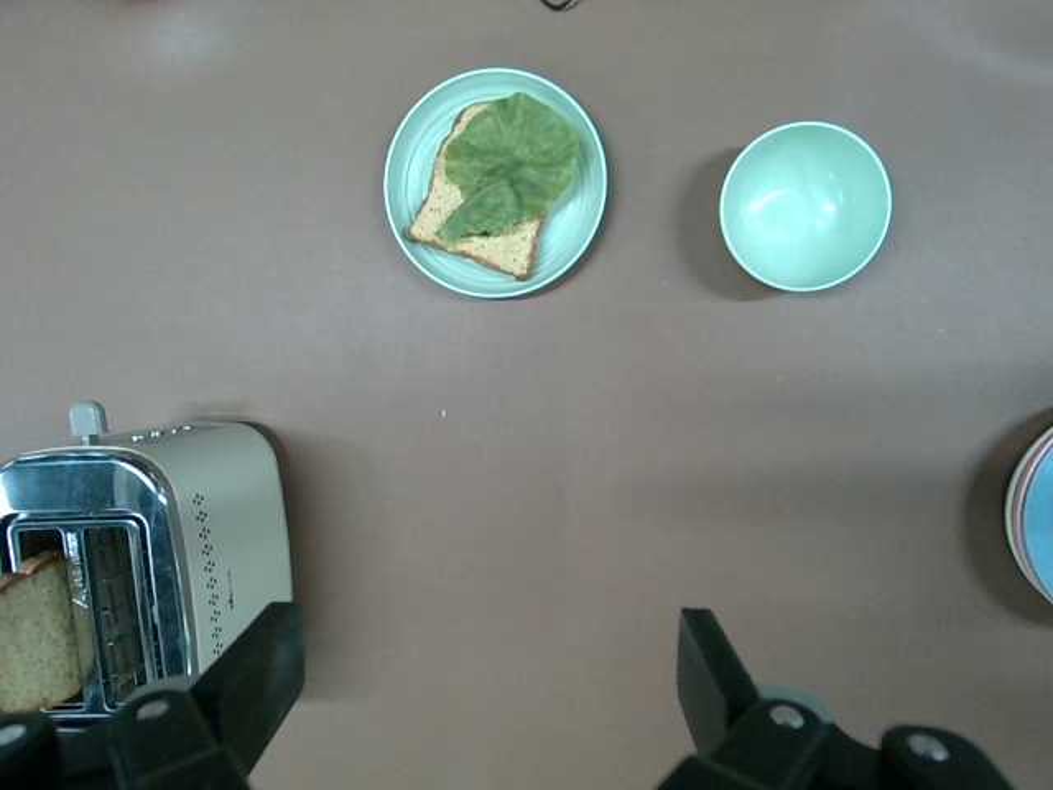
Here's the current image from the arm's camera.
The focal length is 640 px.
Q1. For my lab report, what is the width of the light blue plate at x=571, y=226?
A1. 20.0 cm.

